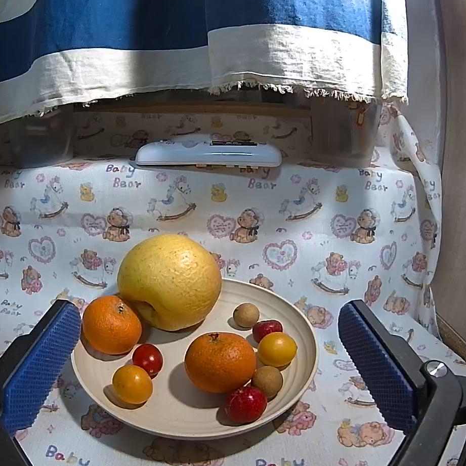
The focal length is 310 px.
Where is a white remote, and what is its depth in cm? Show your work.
Pixel: (198, 150)
Endpoints: (139, 149), (280, 152)
Size in pixels = √((280 - 139)² + (152 - 149)²) = 141 px
Physical size ≈ 13.5 cm
Depth = focal length × physical size / size in pixels = 310 × 13.5 / 141 = 29.7 cm
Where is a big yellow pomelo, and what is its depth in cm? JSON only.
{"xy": [169, 278], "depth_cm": 23.2}
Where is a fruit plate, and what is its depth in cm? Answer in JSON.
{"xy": [178, 410], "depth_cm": 18.2}
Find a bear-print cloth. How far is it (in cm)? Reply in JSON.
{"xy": [324, 237], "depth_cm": 31.4}
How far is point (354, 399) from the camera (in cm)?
19.4
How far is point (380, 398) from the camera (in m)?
0.067
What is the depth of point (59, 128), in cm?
31.2
